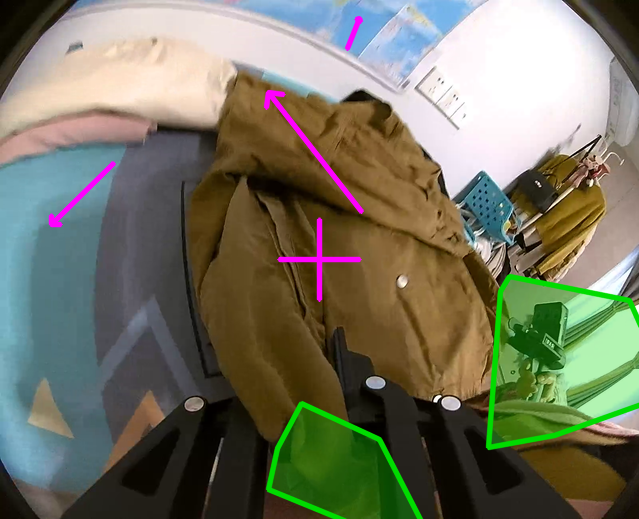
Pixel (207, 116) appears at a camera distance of 201 mm.
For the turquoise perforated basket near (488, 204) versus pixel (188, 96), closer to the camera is pixel (188, 96).
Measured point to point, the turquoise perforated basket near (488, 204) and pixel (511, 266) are 577 mm apart.
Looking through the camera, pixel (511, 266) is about 1115 mm away.
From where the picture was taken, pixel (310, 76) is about 393 mm away.
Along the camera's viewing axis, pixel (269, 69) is 357 mm out.
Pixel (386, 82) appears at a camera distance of 432 mm.
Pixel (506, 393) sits 812 mm from the camera.
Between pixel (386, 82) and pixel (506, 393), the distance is 1321 mm.
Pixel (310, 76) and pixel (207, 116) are 330 mm apart.
